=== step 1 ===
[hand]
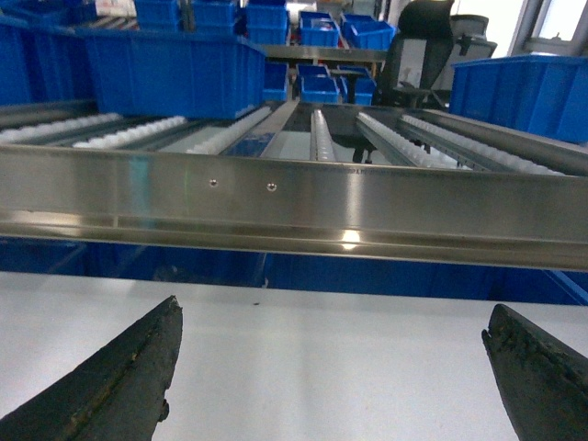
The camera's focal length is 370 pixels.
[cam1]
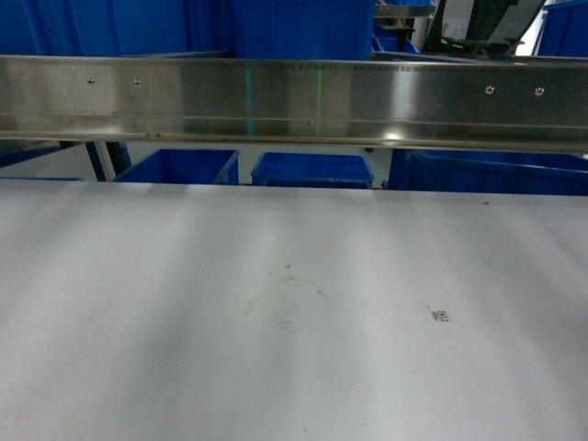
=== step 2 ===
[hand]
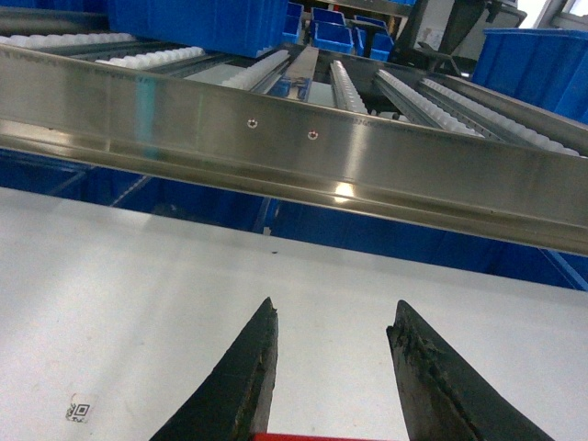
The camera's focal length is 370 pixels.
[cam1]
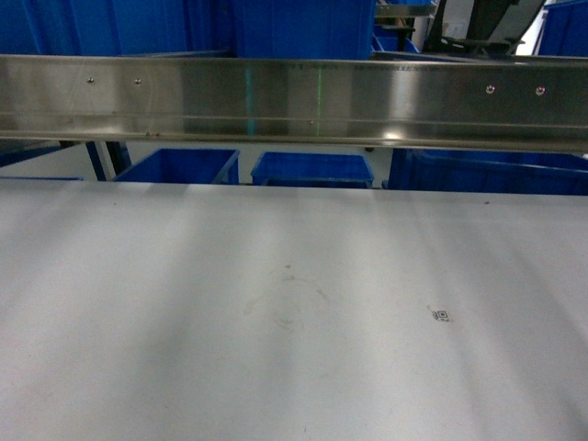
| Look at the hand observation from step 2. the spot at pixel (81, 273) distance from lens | 14.4 in |
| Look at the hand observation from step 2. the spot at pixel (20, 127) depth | 13.9 in |
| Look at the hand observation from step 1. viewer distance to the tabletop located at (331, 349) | 15.4 in |
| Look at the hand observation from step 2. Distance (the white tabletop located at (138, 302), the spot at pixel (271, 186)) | 6.8 in |
